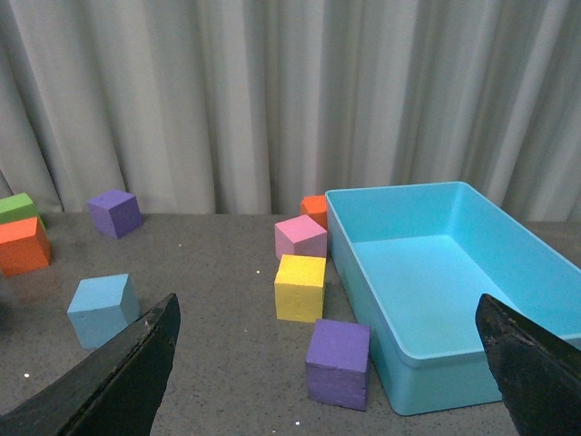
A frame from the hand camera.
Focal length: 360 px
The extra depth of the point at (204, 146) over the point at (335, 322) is 28cm.
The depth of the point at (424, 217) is 62cm.
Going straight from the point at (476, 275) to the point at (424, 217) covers 13cm.
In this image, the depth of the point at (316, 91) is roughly 61cm.
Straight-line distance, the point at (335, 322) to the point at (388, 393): 9cm.
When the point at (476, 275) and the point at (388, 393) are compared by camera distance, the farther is the point at (476, 275).
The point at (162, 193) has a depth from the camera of 72cm.
